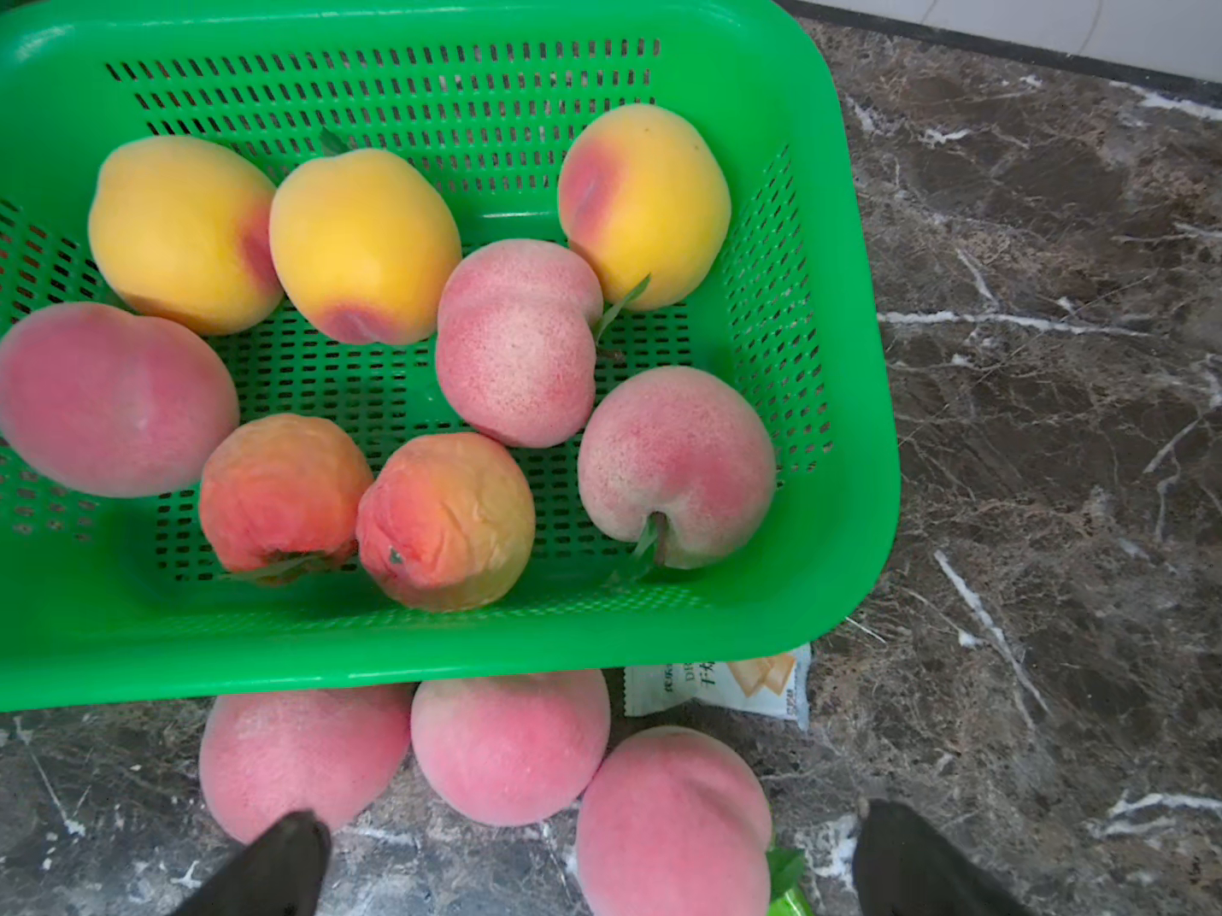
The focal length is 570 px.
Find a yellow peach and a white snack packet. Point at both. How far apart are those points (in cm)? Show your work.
Yellow peach: at (640, 179), depth ~ 24.2 cm
White snack packet: at (754, 685), depth ~ 26.4 cm
Difference in the image plane ~ 21.2 cm
Depth difference = 26.4 - 24.2 = 2.2 cm
Total distance = sqrt(difference in the image plane**2 + depth difference**2) = sqrt(21.2**2 + 2.2**2) = 21.3 cm
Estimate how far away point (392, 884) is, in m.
0.260
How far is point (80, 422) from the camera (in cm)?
22.0
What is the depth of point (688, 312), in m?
0.316
